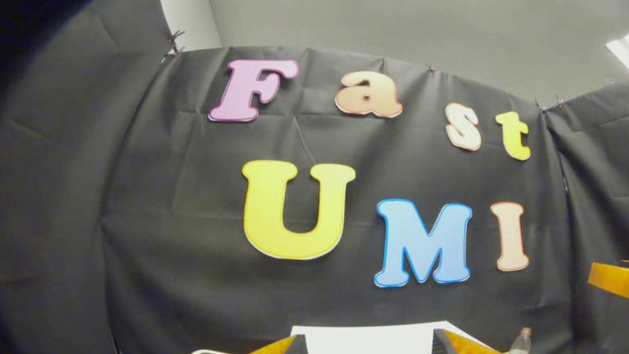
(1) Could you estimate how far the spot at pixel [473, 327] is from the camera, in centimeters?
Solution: Maybe 66.4 cm.
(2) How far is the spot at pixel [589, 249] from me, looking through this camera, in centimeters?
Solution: Roughly 59.9 cm.
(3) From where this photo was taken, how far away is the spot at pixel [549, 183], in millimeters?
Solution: It's 872 mm away.
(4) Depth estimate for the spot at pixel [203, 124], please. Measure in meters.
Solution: Its depth is about 0.881 m.
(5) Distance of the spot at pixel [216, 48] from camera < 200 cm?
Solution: Yes.
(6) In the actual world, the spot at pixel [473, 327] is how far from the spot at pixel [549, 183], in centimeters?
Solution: ~84.6 cm
